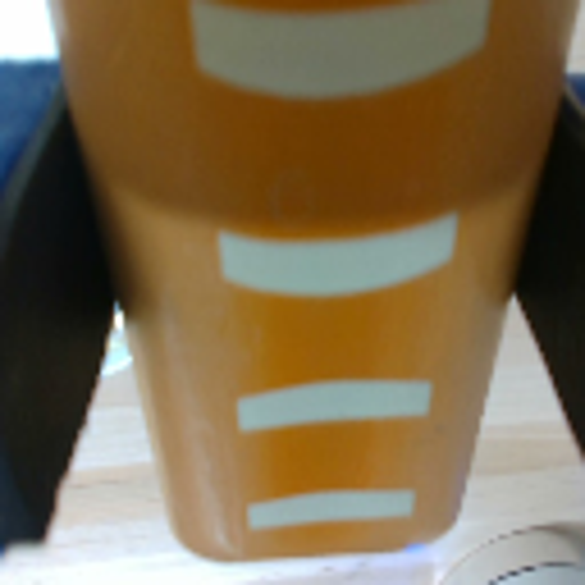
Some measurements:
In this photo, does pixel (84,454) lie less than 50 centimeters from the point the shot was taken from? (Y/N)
Y
